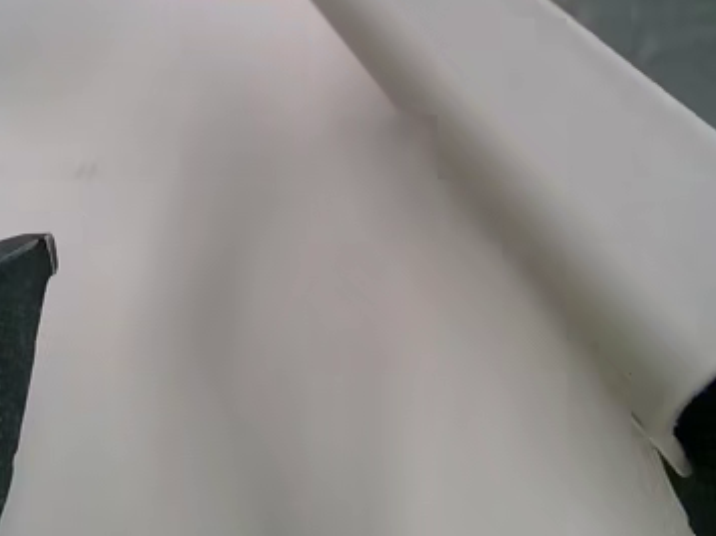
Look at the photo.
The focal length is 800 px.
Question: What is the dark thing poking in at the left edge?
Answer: Probably a gripper finger

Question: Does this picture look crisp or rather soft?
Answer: It looks rather soft, with little fine detail visible.

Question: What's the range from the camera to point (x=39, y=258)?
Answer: 90 millimeters

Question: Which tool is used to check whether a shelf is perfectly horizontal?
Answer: A spirit level

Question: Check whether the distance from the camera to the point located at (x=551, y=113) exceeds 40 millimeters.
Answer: yes

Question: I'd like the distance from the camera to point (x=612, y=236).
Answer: 77 millimeters

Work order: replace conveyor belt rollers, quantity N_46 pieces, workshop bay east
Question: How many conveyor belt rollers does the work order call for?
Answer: The work order calls for N_46 pieces.

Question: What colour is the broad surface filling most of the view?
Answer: Off-white, slightly greyish

